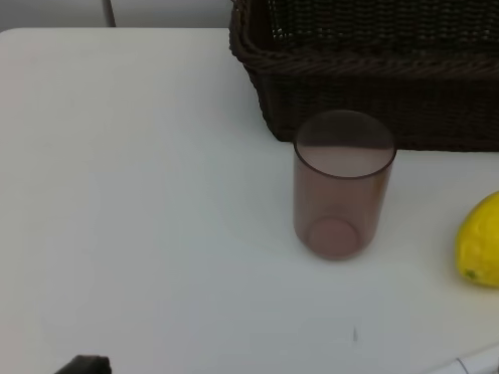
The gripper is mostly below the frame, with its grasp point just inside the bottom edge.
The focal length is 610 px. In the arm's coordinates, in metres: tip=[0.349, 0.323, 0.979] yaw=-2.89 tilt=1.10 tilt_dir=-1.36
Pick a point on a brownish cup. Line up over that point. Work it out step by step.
Brownish cup: at (342, 185)
Where the gripper would land: below the image
Error right in the image ≈ 0.046 m
Error up in the image ≈ 0.207 m
Image right, in the arm's axes = (cos(yaw), sin(yaw)) = (cos(-2.89), sin(-2.89)) = (-0.969, -0.249)
Image up, in the arm's axes = (-sin(yaw), cos(yaw)) = (0.249, -0.969)
Move = error right × image right + error up × image up = 0.046 × (-0.969, -0.249) + 0.207 × (0.249, -0.969) = (0.007, -0.212) m
Goal = tip + move = (0.349, 0.323) + (0.007, -0.212) = (0.356, 0.111) m
Length of the move = √(0.007² + (-0.212)²) = 0.212 m
Already lined up (within 0.02 m)? 0.212 ≥ 0.02, so no
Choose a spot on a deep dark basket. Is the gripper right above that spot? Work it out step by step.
Deep dark basket: at (412, 90)
Where the gripper would land: below the image
Error right in the image ≈ 0.110 m
Error up in the image ≈ 0.322 m
Image right, in the arm's axes = (cos(yaw), sin(yaw)) = (cos(-2.89), sin(-2.89)) = (-0.969, -0.249)
Image up, in the arm's axes = (-sin(yaw), cos(yaw)) = (0.249, -0.969)
Move = error right × image right + error up × image up = 0.110 × (-0.969, -0.249) + 0.322 × (0.249, -0.969) = (-0.026, -0.339) m
Goal = tip + move = (0.349, 0.323) + (-0.026, -0.339) = (0.323, -0.016) m
Length of the move = √((-0.026)² + (-0.339)²) = 0.340 m
Lined up (within 0.02 m)? 0.340 ≥ 0.02, so no
